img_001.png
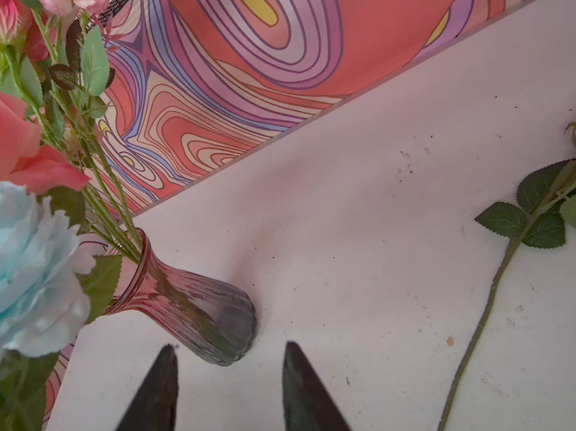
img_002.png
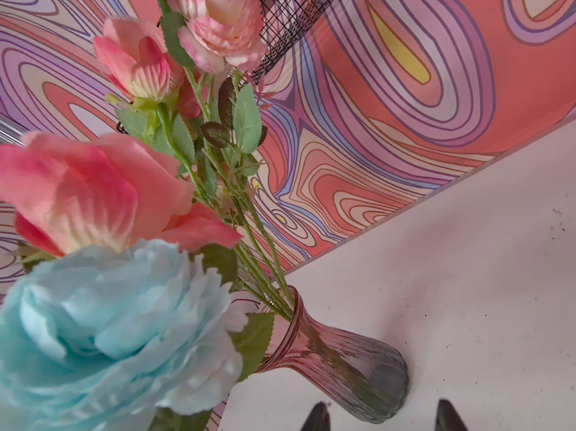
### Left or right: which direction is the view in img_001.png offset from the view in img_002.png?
Right.

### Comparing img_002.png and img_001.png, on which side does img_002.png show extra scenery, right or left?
Left.

